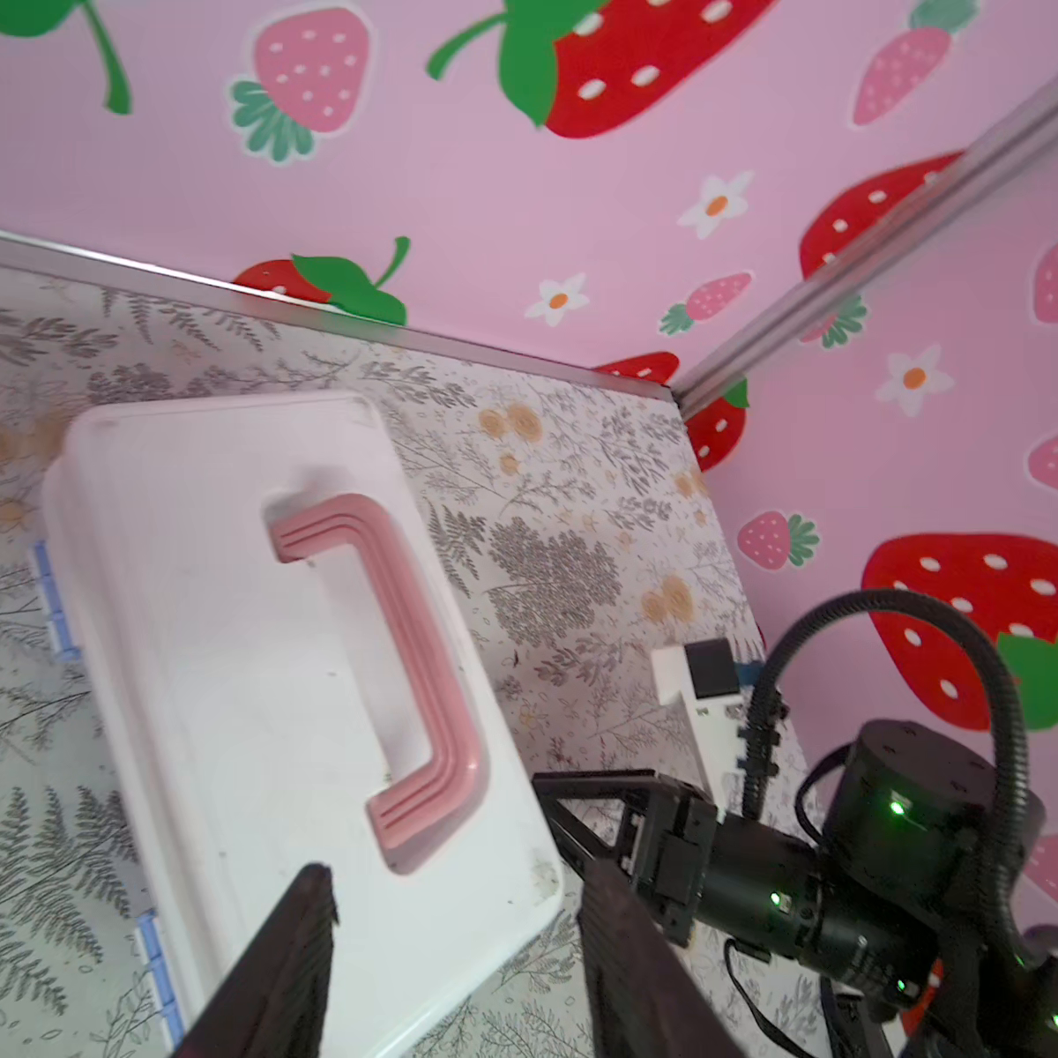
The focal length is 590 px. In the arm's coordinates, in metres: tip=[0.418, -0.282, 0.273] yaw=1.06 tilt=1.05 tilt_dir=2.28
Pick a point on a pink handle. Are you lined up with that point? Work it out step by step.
Pink handle: pixel (348, 519)
Spot straight below the gripper: (247, 897)
Error right in the image ≈ 0.017 m
Error up in the image ≈ 0.133 m
Image right, in the arm's axes = (cos(yaw), sin(yaw)) = (cos(1.06), sin(1.06)) = (0.489, 0.872)
Image up, in the arm's axes = (-sin(yaw), cos(yaw)) = (-0.872, 0.489)
Move = error right * image right + error up * image up = 0.017 * (0.489, 0.872) + 0.133 * (-0.872, 0.489) = (-0.108, 0.080) m
New position = tip + move = (0.418, -0.282) + (-0.108, 0.080) = (0.310, -0.202) m
Distance to move = sqrt((-0.108)^2 + 0.080^2) = 0.134 m
Lined up (within 0.02 m)? 0.134 >= 0.02, so no
